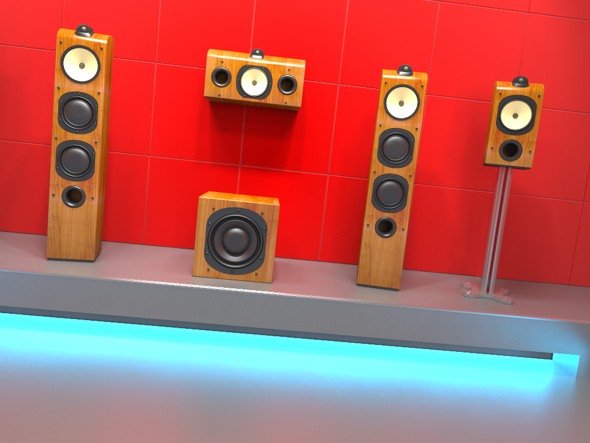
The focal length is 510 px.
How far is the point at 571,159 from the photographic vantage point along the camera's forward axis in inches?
116

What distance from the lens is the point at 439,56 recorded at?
111 inches

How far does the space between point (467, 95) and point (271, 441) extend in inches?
86.0

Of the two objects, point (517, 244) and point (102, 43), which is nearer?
point (102, 43)

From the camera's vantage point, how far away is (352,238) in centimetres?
293

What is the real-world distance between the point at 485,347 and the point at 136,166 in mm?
2035

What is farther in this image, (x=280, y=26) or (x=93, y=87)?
(x=280, y=26)

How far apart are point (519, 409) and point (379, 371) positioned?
1.74 feet

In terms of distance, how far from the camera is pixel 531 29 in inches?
112

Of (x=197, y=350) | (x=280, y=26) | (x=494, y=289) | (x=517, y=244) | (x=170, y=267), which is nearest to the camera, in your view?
(x=197, y=350)

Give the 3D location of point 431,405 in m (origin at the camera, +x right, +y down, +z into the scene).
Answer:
(0.49, 0.66, 1.83)

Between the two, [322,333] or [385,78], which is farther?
[385,78]

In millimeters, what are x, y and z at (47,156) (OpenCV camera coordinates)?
(-1352, -354, 2791)

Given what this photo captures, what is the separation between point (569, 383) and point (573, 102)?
1599mm

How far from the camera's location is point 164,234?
288 cm

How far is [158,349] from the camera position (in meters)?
2.06

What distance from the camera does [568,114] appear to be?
2905mm

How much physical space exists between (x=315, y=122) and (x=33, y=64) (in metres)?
1.54

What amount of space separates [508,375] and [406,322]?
49cm

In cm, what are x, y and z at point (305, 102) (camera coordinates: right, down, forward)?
(6, -66, 282)

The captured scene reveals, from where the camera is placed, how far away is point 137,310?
2.12 m

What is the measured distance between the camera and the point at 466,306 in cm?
228

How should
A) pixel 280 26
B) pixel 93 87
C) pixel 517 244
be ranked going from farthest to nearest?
pixel 517 244 > pixel 280 26 > pixel 93 87
